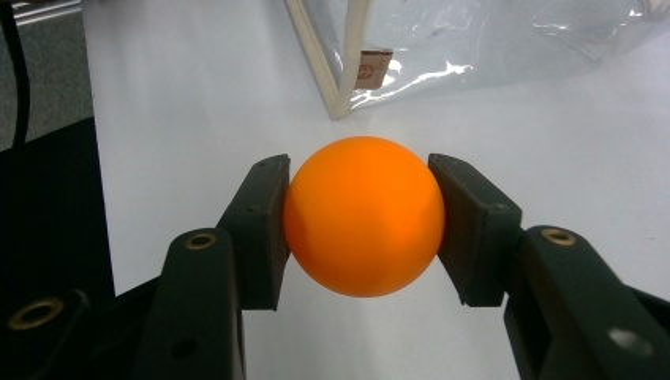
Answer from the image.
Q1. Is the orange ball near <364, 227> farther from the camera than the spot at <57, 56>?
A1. No

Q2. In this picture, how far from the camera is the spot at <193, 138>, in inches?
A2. Around 9.2 inches.

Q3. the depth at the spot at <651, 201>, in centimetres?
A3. It's about 21.2 centimetres away.

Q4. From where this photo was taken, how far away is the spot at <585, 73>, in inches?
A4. It's about 9.1 inches away.

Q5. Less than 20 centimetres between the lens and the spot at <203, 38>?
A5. No

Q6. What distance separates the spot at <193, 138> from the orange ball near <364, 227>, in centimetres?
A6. Just about 18.8 centimetres.

